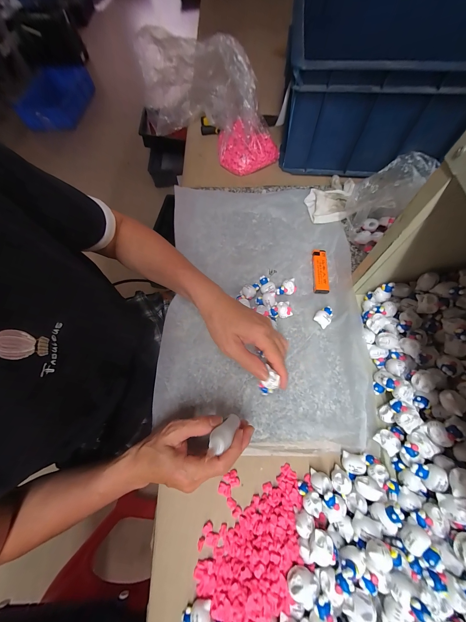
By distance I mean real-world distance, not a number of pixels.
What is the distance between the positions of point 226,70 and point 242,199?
245 mm

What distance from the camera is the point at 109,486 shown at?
25.9 centimetres

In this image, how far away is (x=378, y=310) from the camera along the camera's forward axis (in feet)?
1.05

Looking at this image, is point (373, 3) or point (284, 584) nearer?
point (284, 584)

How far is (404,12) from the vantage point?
0.50 m

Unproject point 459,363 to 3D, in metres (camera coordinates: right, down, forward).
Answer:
(0.268, 0.061, 0.262)

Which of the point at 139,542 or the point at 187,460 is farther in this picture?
the point at 139,542

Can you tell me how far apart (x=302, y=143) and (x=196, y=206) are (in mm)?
240

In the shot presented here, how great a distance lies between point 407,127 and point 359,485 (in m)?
0.54

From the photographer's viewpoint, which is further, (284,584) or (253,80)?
(253,80)

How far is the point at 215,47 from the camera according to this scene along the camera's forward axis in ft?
1.34

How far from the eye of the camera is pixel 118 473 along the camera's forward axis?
25.7 centimetres

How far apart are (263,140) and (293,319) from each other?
15.03 inches

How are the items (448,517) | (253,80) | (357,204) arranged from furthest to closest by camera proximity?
1. (253,80)
2. (357,204)
3. (448,517)

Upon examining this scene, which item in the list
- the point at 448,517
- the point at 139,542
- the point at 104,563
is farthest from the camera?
the point at 139,542

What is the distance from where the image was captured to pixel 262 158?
0.46 meters

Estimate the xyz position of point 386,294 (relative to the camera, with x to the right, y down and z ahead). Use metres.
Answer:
(0.224, -0.025, 0.323)

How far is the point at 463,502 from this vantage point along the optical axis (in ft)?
0.71

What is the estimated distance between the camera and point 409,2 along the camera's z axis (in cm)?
47.3

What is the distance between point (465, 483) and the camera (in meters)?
0.22

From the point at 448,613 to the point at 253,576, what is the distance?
0.17m

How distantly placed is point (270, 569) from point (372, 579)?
3.80 inches

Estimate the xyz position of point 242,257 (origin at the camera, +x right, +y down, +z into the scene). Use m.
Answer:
(0.017, -0.099, 0.406)
